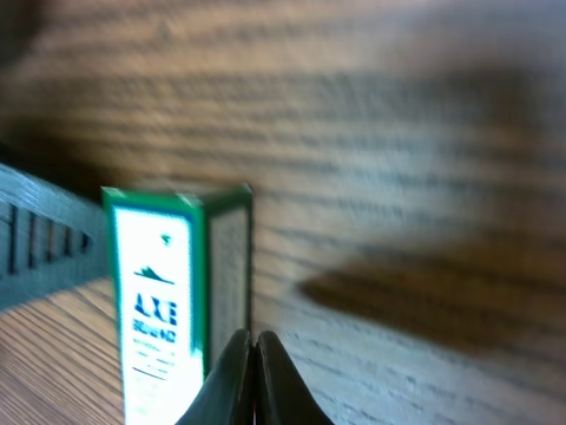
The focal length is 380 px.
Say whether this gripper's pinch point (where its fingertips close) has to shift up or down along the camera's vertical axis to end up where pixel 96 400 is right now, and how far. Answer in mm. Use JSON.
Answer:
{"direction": "down", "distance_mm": 48}

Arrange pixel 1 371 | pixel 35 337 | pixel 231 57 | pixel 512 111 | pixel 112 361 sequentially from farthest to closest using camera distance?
pixel 1 371 → pixel 35 337 → pixel 112 361 → pixel 231 57 → pixel 512 111

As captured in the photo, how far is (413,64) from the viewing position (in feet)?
0.285

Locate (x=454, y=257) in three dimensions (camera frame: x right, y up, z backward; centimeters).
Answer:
(3.9, -1.1, -9.2)

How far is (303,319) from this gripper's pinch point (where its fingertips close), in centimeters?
2.2

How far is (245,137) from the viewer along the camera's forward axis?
107mm

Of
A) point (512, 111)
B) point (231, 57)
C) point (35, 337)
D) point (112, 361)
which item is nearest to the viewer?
point (512, 111)

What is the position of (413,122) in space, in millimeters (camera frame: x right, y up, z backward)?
(29, 21, -89)

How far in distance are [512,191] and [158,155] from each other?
0.097 meters

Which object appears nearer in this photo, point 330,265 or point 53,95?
point 330,265

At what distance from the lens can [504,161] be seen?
8.4 cm

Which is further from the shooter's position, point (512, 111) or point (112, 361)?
point (112, 361)

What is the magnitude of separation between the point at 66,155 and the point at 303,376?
0.115 m

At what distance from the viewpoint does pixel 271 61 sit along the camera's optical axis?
0.099 meters

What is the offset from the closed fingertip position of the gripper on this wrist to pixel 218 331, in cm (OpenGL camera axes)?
(-0.9, 0.3, -0.5)

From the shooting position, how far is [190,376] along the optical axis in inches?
3.80

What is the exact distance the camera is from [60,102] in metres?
0.134

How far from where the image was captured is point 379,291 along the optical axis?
0.330ft

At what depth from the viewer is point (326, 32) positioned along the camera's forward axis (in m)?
0.093

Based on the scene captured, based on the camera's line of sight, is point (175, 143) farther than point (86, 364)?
No

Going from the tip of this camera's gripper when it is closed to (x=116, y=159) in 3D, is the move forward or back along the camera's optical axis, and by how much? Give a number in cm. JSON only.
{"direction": "forward", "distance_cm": 3.3}

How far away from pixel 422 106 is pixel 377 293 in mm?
47

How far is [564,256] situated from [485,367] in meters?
0.031

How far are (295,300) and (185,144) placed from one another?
0.057 metres

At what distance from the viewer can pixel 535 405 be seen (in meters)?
0.091

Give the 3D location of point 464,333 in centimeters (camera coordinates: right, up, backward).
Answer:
(4.3, -2.9, -9.4)
